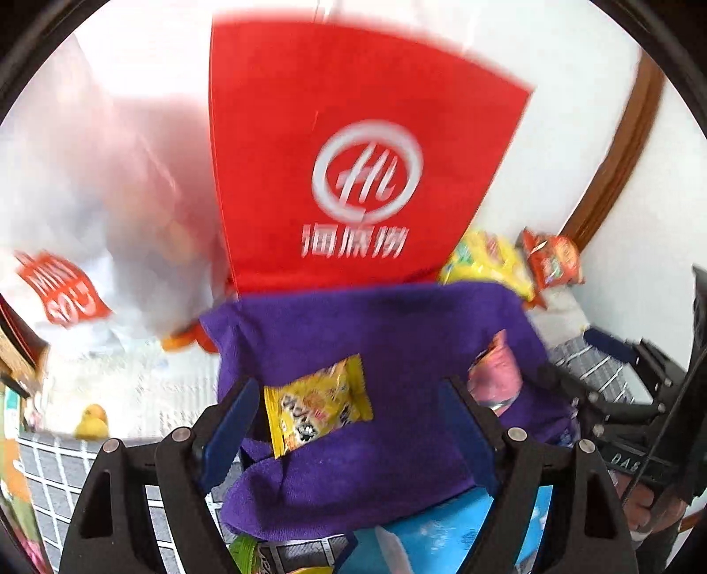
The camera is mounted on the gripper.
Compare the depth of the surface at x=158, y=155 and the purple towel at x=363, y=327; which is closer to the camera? The surface at x=158, y=155.
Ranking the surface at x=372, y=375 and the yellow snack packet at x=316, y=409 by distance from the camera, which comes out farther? The surface at x=372, y=375.
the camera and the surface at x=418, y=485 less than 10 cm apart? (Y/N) N.
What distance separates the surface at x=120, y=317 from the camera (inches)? 6.6 in.
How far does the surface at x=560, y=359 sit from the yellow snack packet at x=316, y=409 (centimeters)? 35.3 cm.
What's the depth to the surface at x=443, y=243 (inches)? 10.1 in.
